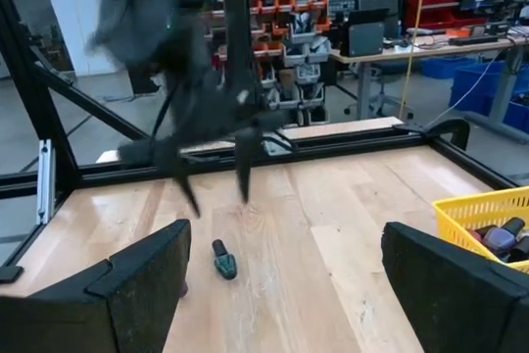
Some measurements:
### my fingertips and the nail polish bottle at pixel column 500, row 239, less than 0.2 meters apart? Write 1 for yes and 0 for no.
0

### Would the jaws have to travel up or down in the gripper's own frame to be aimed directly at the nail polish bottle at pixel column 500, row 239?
down

